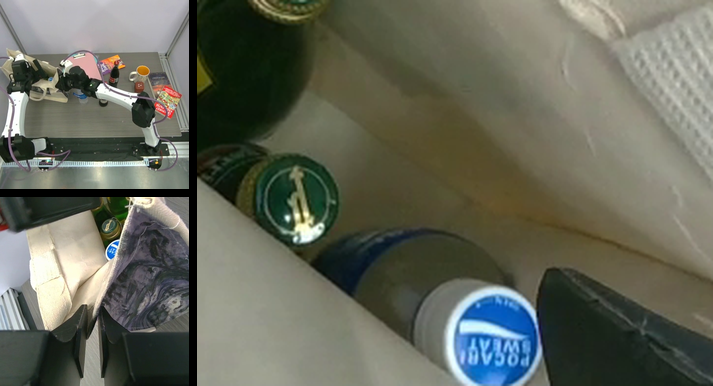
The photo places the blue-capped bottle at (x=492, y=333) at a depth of 21 cm.
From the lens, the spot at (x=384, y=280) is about 25 cm away.
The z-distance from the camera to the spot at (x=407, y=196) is 42 cm.
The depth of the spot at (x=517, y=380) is 21 cm.
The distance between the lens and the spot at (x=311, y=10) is 23 cm.
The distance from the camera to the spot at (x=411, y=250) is 25 cm.
